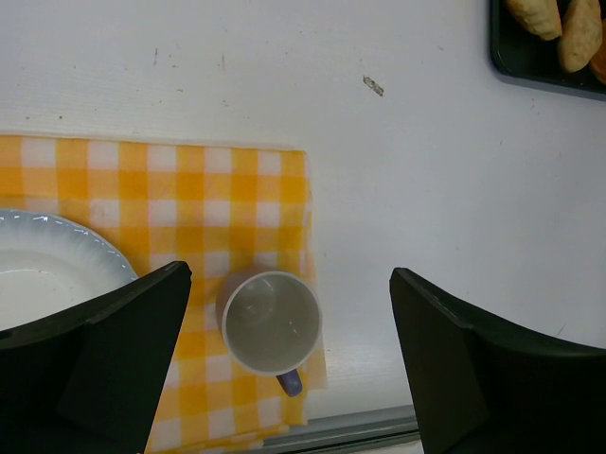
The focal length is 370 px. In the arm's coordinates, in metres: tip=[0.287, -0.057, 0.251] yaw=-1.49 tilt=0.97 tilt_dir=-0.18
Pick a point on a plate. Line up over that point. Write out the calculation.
Plate: at (58, 265)
Spot straight below the gripper: (214, 255)
Error right in the image ≈ -0.130 m
Error up in the image ≈ -0.008 m
Image right, in the arm's axes = (cos(yaw), sin(yaw)) = (cos(-1.49), sin(-1.49)) = (0.081, -0.997)
Image up, in the arm's axes = (-sin(yaw), cos(yaw)) = (0.997, 0.081)
Move = error right · image right + error up · image up = -0.130 · (0.081, -0.997) + (-0.008) · (0.997, 0.081) = (-0.019, 0.129) m
Goal = tip + move = (0.287, -0.057) + (-0.019, 0.129) = (0.268, 0.072) m
Length of the move = √((-0.019)² + 0.129²) = 0.130 m
Lined up before moving (within 0.02 m)? 0.130 ≥ 0.02, so no
